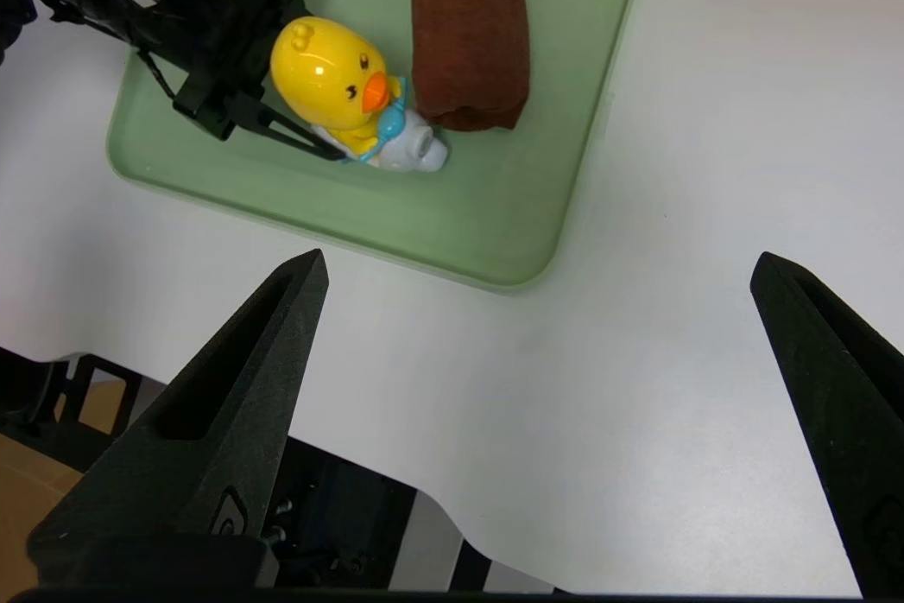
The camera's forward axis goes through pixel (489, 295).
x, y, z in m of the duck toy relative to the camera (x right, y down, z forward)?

-0.081, -0.111, 0.295

